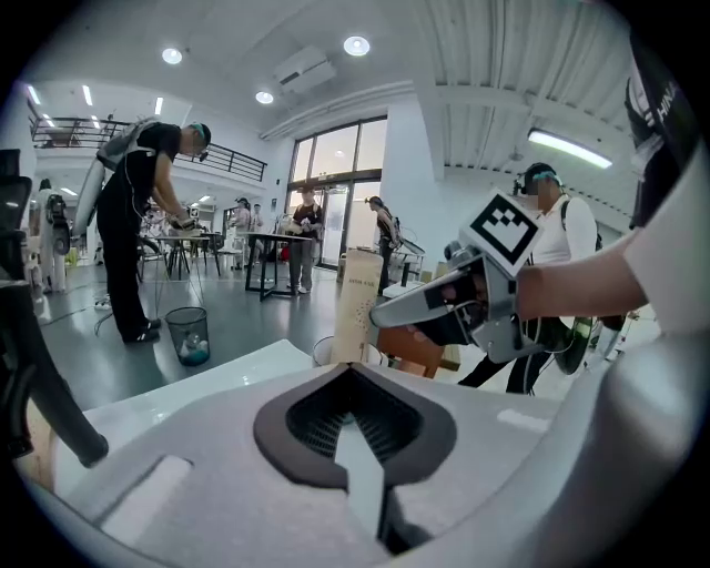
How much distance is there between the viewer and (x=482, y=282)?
0.139m

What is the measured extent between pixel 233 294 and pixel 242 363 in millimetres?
1974

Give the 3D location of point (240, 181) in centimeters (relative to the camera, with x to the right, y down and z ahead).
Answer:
(-353.2, -318.1, 423.9)

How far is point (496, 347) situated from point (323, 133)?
6.438m

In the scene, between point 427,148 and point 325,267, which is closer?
point 427,148

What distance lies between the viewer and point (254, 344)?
1.011 m

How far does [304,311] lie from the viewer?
1.732m

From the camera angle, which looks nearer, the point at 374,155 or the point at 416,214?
the point at 416,214

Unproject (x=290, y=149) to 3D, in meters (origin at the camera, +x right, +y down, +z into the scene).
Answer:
(-2.147, -4.597, 4.704)

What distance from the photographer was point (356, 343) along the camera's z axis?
195mm

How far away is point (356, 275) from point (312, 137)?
6.575 metres

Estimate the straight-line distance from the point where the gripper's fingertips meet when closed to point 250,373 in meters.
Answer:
0.217

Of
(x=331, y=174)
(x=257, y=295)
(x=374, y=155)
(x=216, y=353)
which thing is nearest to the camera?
(x=216, y=353)

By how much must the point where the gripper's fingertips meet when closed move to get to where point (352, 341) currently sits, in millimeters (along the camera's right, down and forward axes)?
(-8, 18, 87)

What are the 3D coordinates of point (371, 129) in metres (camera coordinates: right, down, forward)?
(0.509, -4.180, 3.626)

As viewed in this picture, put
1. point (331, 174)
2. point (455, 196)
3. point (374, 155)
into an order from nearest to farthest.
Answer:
point (455, 196), point (374, 155), point (331, 174)

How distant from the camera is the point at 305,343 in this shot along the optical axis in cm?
116.5

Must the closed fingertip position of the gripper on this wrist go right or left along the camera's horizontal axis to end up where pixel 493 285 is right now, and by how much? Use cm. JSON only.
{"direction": "right", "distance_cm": 11.3}

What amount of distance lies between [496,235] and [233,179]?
20.589ft

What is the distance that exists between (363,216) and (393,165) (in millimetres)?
1417

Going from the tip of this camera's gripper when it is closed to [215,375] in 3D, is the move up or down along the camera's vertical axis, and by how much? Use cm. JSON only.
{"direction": "down", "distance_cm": 8.7}

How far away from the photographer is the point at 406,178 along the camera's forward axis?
10.119 feet

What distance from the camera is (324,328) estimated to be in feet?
4.715

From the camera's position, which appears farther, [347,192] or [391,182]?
[347,192]

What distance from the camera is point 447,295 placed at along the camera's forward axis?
15.2 centimetres

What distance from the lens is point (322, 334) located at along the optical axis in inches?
52.45

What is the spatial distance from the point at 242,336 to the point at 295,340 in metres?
0.393
